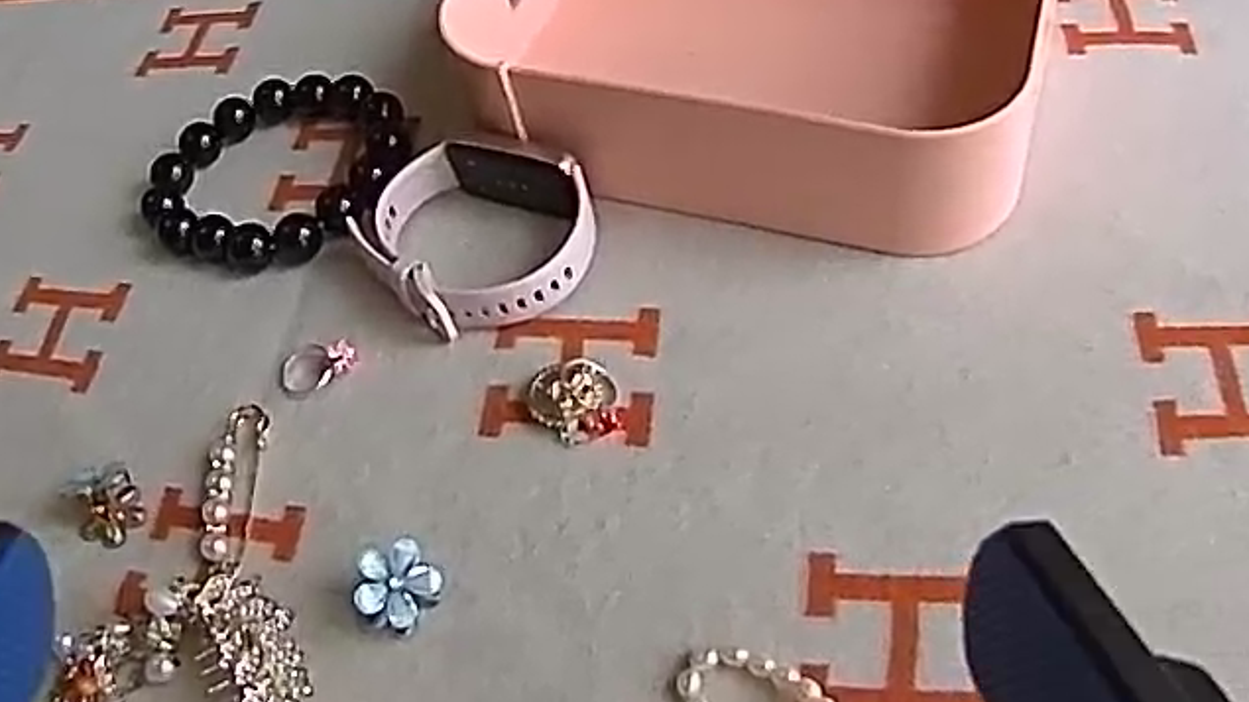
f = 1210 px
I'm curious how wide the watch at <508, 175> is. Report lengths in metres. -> Just about 0.064 metres.
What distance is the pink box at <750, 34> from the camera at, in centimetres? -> Looks like 39.4 centimetres.
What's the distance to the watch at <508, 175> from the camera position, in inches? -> Its depth is about 14.1 inches.
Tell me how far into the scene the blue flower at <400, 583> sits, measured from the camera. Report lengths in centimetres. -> The blue flower at <400, 583> sits about 27.0 centimetres away.
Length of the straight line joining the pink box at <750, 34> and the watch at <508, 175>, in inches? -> It comes to 4.0 inches.
